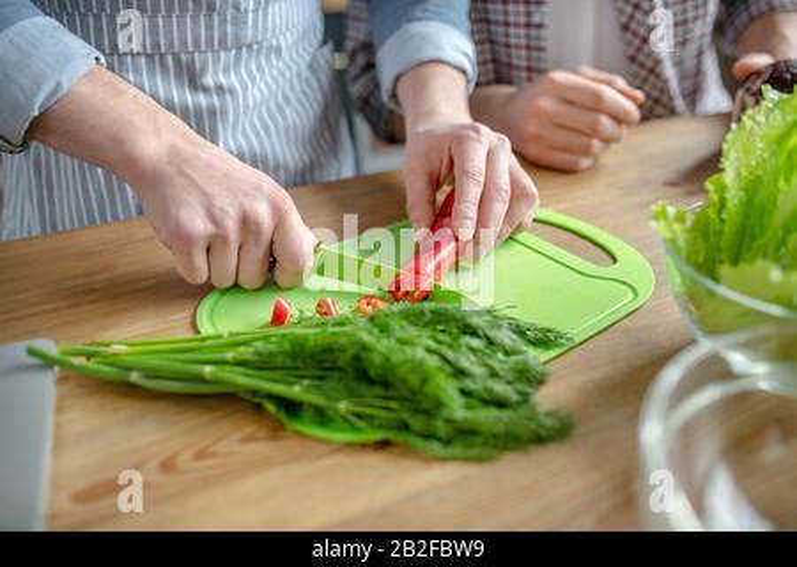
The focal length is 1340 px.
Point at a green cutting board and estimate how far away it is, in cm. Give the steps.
Position in the image: (498, 284)
Endpoints: (204, 298), (650, 273)
Size in the image = √((650 − 204)² + (298 − 273)²) = 447 px
Real size ≈ 31.3 cm
Depth = focal length × real size ÷ size in the image = 1340 × 31.3 ÷ 447 = 93.8 cm
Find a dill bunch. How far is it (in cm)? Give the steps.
Position in the image: (363, 376)
Endpoints: (34, 355), (539, 387)
Size in the image = √((539 − 34)² + (387 − 355)²) = 506 px
Real size ≈ 30.2 cm
Depth = focal length × real size ÷ size in the image = 1340 × 30.2 ÷ 506 = 80.0 cm
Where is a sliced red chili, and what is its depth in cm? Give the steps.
Position in the image: (429, 259)
Endpoints: (406, 300), (452, 190)
Size in the image = √((452 − 406)² + (300 − 190)²) = 119 px
Real size ≈ 8.3 cm
Depth = focal length × real size ÷ size in the image = 1340 × 8.3 ÷ 119 = 93.5 cm
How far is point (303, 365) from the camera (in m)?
0.81
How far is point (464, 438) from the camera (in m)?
0.78
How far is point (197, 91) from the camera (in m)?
1.09
